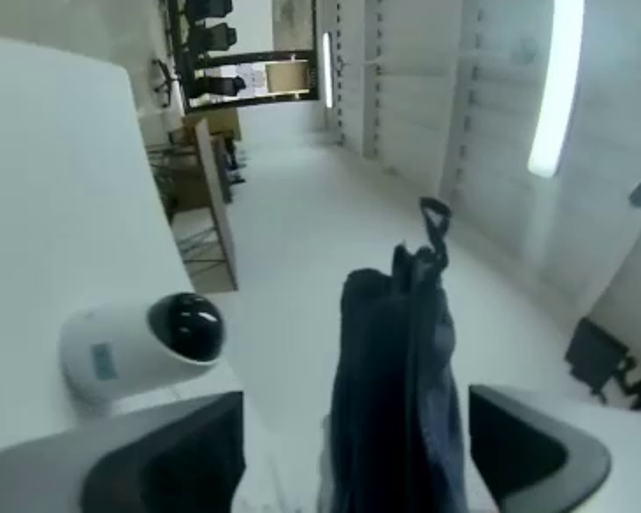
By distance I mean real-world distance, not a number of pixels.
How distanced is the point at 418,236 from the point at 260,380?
168.7 centimetres

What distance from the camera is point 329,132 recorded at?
4.829m

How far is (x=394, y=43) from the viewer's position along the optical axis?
9.077ft

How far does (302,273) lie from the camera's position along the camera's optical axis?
180.3 centimetres

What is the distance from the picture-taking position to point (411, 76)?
2674 mm

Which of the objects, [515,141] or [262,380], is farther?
[515,141]

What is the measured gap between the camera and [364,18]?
2835 millimetres

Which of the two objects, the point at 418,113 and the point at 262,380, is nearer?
the point at 262,380

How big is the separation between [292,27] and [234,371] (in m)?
5.326

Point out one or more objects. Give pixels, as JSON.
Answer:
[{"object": "cloth", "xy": [394, 396]}]

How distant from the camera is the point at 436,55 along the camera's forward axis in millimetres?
2204

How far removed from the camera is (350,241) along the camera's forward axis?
2108 millimetres

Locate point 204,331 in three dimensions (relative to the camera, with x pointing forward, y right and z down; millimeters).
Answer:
(181, -84, 53)

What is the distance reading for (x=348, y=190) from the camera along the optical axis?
2976 millimetres

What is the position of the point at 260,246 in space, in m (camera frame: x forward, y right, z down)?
(2.073, -0.470, -0.077)

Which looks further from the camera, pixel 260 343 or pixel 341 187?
pixel 341 187

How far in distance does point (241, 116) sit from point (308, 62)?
1579 mm

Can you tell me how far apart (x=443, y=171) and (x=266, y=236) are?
179.1 cm
